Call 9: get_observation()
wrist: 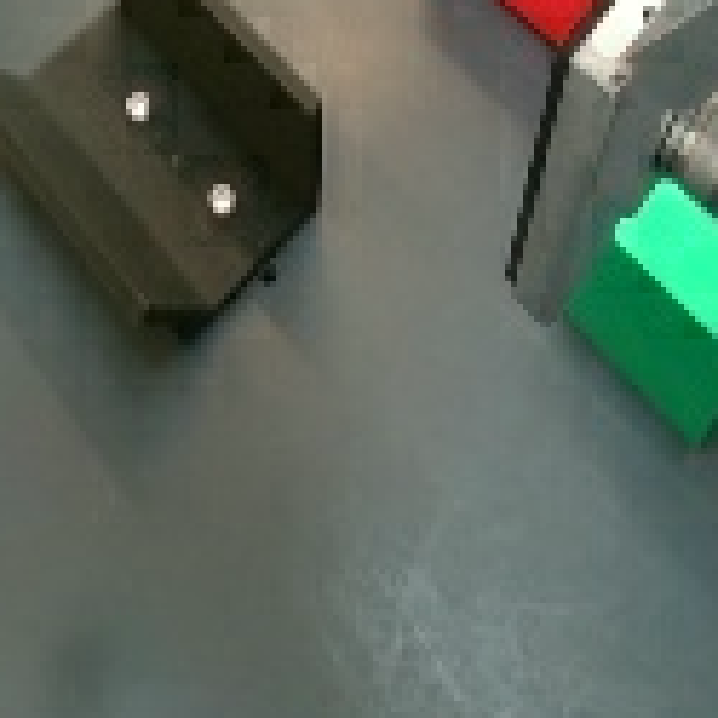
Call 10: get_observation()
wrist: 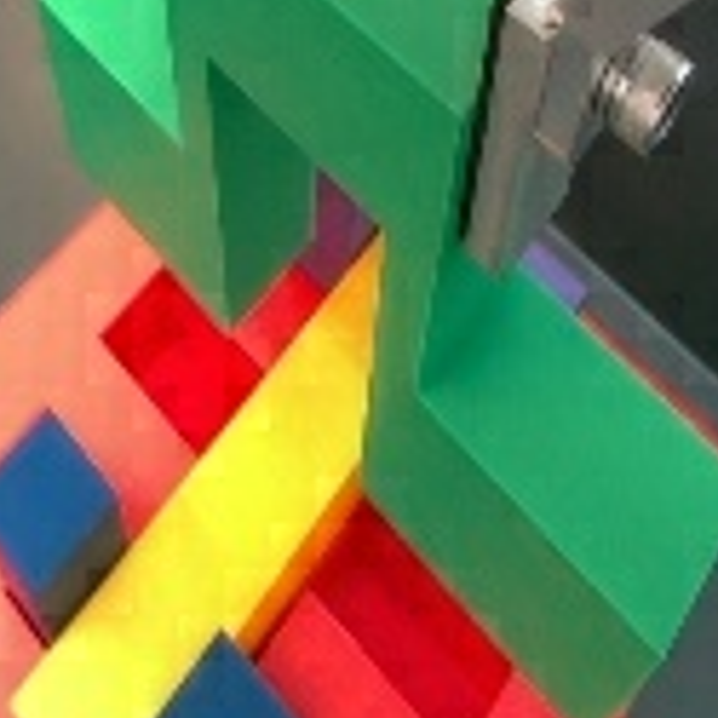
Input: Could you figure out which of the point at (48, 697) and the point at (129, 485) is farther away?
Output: The point at (129, 485).
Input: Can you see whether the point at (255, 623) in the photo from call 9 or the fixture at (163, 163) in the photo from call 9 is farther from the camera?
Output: The fixture at (163, 163) in the photo from call 9.
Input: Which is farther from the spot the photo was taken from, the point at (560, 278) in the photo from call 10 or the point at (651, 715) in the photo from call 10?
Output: The point at (651, 715) in the photo from call 10.
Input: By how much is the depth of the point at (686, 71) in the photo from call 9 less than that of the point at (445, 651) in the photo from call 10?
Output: 21.9 cm.
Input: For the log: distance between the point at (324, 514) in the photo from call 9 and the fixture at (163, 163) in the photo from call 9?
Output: Approximately 12.5 cm.
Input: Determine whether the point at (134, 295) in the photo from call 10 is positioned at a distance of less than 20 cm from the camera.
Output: Nope.
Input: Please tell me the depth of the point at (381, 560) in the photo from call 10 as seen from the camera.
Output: Approximately 32.7 cm.
